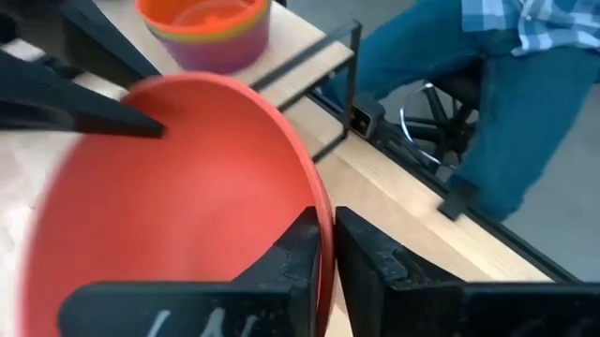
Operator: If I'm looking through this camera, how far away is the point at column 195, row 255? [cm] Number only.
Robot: 16
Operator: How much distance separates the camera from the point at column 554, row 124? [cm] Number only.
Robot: 60
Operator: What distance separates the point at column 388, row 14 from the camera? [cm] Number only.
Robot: 171
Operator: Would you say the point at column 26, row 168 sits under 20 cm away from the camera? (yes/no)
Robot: no
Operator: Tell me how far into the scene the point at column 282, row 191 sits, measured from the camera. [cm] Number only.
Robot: 13
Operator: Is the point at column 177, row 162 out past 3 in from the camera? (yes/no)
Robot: yes
